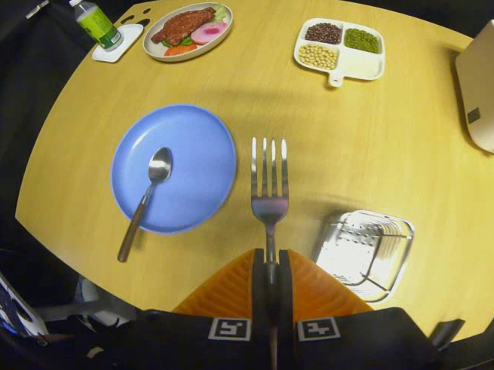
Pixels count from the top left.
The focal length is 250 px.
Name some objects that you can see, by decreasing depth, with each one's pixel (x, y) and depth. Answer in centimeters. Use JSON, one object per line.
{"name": "white coaster", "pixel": [130, 33], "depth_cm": 48.9}
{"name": "plate of food", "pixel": [189, 32], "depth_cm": 44.2}
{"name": "plate of food", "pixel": [340, 50], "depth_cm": 38.9}
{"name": "white divided plate", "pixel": [357, 64], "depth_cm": 38.2}
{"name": "silver spoon", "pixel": [160, 166], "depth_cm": 34.6}
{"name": "blue plate", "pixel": [202, 176], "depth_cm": 33.9}
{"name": "metal wire basket", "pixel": [367, 252], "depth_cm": 27.5}

